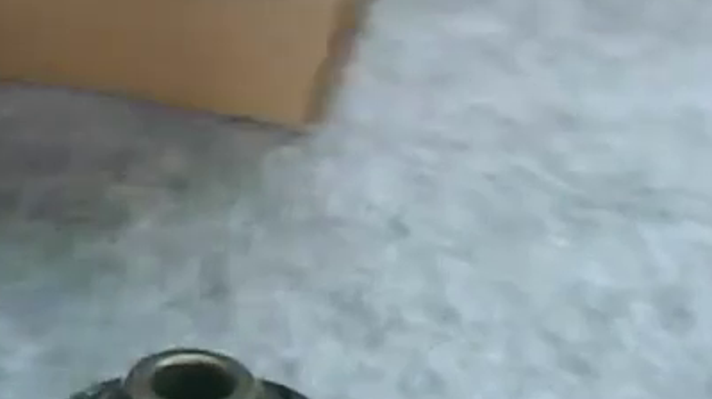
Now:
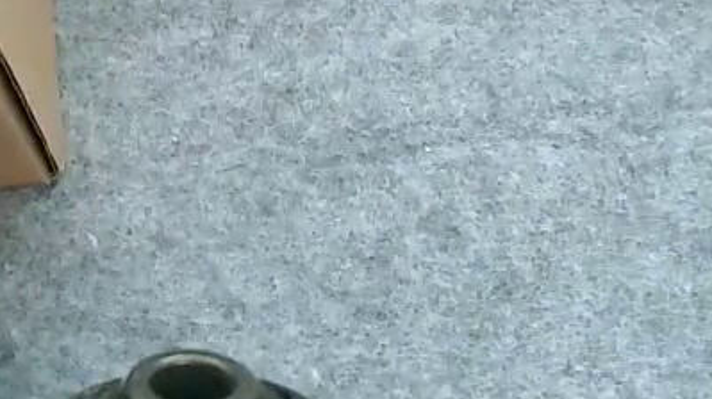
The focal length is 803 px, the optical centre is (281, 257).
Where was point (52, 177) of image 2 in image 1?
[306, 126]
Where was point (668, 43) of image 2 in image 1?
out of view
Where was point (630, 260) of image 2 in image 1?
out of view
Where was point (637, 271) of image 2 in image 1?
out of view
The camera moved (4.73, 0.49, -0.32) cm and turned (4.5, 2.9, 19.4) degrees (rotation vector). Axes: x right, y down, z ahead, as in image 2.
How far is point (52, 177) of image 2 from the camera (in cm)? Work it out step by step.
Match in image 1: (306, 126)
Lens distortion: small
Corrected for the turn = (306, 126) rotated by (-4.5, -2.9, -19.4) degrees = (232, 195)
Parallax in x = 232 - 52 = 180 px
Pixels from centre = 232 - 281 = -49 px
Depth = (focal length · move right - pixels from centre · move ahead) / parallax = (803 · 4.73 - (-49) · (-0.32)) / 180 = (3798.19 - 15.68) / 180 = 3782.51 / 180 = 21.0 cm
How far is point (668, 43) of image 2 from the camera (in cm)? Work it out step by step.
Match in image 1: out of view, so can't triangulate
Depth ≈ 22.4 cm
